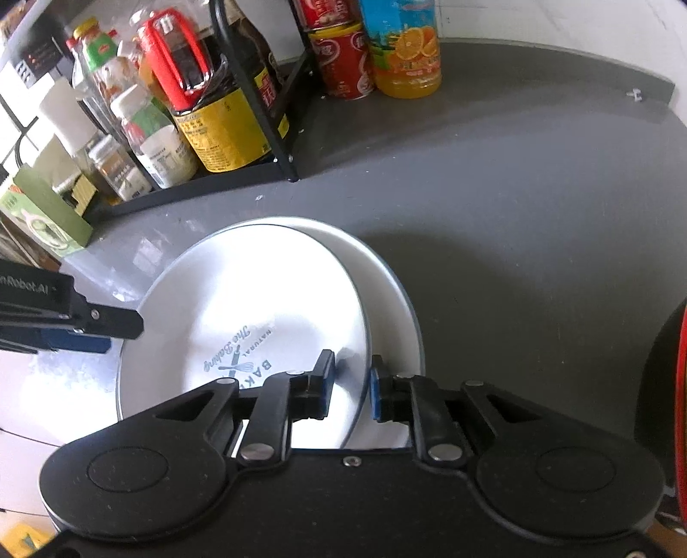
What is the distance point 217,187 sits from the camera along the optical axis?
11.93 inches

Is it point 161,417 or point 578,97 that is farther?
point 578,97

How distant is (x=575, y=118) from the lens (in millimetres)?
269

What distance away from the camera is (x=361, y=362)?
5.07 inches

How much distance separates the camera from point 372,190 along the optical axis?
26.6 cm

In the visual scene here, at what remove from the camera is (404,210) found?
249 millimetres

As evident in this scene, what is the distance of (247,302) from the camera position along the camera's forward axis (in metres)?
0.190

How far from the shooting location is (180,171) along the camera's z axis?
0.306 metres

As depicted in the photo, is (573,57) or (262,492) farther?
(573,57)

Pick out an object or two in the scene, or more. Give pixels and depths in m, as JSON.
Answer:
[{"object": "grey table", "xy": [515, 215], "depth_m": 0.226}, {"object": "white plate", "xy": [241, 309], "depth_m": 0.190}, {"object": "orange juice bottle", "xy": [406, 47], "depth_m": 0.261}]

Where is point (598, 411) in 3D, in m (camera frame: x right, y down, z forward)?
(0.157, 0.081, 0.148)

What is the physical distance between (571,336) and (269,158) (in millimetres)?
295

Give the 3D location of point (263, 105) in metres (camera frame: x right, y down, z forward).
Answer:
(-0.072, -0.143, 0.218)

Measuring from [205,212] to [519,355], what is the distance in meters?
0.310

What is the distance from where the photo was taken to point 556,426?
58mm

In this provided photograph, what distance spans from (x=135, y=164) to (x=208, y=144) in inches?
6.18

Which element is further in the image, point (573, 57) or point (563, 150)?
point (573, 57)

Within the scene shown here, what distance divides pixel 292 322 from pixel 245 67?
189mm
